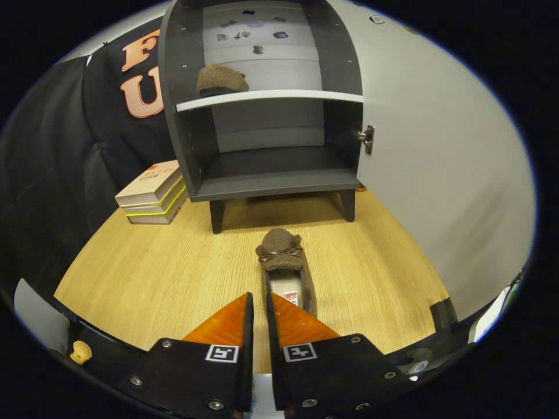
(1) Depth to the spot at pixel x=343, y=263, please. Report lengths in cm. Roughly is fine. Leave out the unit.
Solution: 34
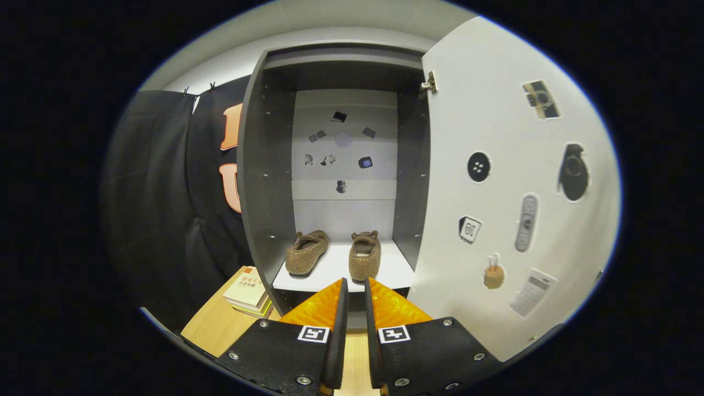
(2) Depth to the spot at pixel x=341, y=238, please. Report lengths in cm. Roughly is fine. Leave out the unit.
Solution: 61
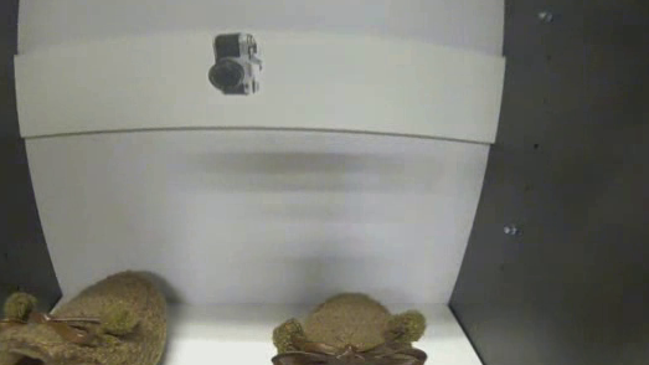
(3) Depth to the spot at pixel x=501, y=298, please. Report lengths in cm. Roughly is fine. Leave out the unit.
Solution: 25
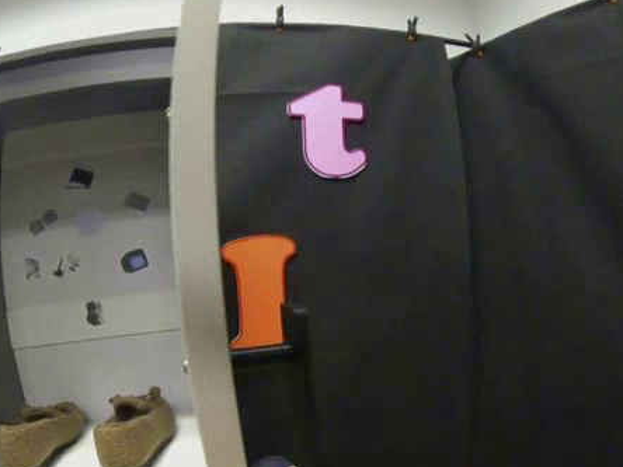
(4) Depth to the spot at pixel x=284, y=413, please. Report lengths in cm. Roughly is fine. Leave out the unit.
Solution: 96
